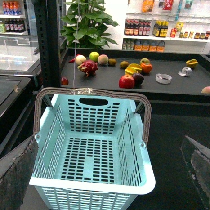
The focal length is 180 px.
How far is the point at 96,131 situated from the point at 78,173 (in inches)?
7.86

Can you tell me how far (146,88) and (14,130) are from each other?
2.705 feet

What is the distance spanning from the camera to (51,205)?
0.447 meters

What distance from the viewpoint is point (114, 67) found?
4.731 feet

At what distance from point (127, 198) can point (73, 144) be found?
0.361 metres

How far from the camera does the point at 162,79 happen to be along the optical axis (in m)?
1.266

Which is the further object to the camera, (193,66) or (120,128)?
(193,66)

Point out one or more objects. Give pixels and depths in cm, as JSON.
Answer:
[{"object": "basket", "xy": [93, 155], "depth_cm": 66.2}]

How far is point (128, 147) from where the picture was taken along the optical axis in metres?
0.554

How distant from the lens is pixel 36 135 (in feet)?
1.429

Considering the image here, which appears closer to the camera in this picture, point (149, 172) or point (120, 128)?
point (149, 172)

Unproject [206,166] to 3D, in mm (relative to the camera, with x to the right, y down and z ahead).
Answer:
(46, 28, 84)

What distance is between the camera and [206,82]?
133.6 cm

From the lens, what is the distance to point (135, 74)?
118.4 cm

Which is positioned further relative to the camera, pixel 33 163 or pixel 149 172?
pixel 149 172

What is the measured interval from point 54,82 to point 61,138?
340 millimetres

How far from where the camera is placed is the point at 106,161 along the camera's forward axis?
0.648 m

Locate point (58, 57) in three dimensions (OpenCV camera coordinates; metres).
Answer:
(-0.220, -0.224, 0.829)
